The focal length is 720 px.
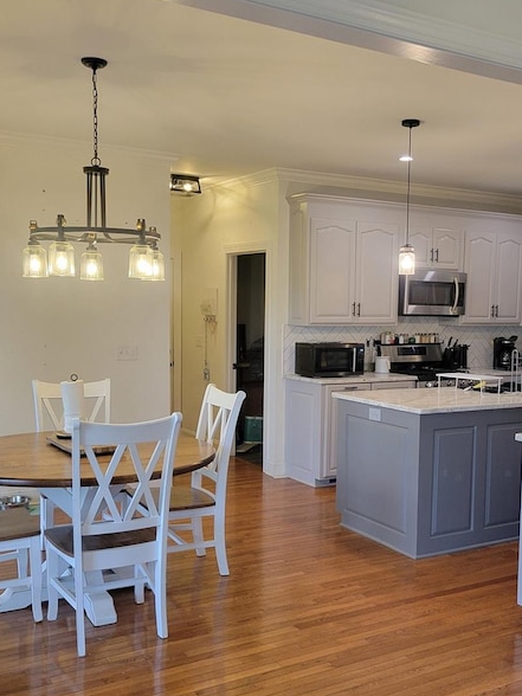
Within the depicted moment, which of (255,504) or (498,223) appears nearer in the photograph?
(255,504)

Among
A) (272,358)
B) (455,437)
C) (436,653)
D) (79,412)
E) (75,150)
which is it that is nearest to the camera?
(436,653)

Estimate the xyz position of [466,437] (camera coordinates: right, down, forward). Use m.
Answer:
(1.27, 0.55, 4.35)

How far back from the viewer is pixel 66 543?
3214 mm

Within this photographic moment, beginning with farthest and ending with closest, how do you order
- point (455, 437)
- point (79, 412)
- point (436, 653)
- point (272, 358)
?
point (272, 358)
point (455, 437)
point (79, 412)
point (436, 653)

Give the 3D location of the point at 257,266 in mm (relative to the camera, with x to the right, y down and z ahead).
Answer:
(-33, -858, 7687)

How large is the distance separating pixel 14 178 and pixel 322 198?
2.46 meters

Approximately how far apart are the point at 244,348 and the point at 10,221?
291 cm

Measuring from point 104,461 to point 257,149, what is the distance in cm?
306

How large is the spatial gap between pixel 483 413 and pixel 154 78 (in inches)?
107

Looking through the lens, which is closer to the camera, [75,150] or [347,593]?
[347,593]

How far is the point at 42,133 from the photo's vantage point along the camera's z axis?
520 centimetres

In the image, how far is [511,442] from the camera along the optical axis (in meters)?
4.50

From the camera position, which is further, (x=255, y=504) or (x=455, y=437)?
(x=255, y=504)

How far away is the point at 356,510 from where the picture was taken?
4804 mm

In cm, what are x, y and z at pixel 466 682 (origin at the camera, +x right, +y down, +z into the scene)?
(83, 135, 280)

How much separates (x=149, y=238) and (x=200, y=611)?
72.7 inches

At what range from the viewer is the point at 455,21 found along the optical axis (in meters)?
2.20

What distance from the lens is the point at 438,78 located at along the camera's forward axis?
12.2 feet

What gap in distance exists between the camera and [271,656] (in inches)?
120

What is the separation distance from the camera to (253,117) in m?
4.64

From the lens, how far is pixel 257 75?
12.4 ft

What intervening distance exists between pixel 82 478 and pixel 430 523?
7.27 ft
